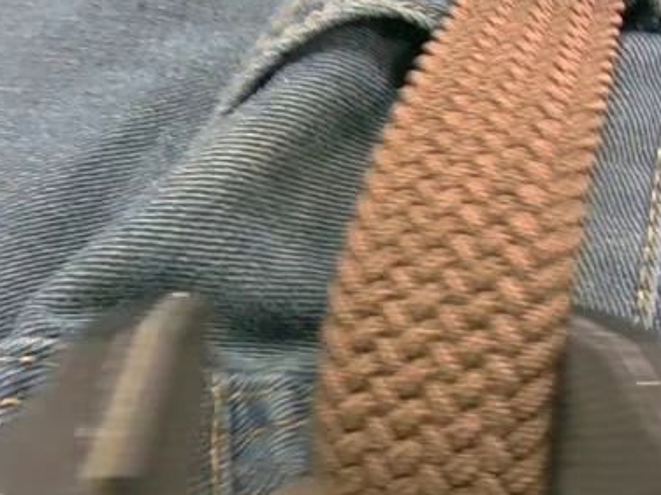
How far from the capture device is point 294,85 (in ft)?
0.357

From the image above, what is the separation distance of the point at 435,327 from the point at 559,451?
0.020m

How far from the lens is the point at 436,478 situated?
8.0 cm

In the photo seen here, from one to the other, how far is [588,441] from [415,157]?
0.139ft

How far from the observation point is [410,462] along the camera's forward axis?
0.081 meters

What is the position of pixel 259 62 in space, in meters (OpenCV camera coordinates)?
(-0.011, -0.029, 0.112)

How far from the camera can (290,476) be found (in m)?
0.096

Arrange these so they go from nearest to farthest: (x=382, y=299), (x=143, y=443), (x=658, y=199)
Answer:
(x=143, y=443) → (x=382, y=299) → (x=658, y=199)

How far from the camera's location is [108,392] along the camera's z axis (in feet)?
0.220

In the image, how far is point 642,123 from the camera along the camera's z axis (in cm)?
11.6

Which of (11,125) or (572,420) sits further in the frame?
(11,125)

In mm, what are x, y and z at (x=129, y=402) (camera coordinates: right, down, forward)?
(-20, 15, 66)

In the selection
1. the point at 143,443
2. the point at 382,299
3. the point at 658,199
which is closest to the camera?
the point at 143,443

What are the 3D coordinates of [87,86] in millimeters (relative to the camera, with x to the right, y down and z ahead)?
(-48, -31, 137)

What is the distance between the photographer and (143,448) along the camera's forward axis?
63mm

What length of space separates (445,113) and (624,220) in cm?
3.4

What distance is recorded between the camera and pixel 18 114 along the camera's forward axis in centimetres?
13.4

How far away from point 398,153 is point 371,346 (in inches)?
1.09

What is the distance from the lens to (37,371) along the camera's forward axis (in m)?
0.093

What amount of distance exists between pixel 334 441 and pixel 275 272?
27 millimetres

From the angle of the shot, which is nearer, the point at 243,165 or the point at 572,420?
the point at 572,420
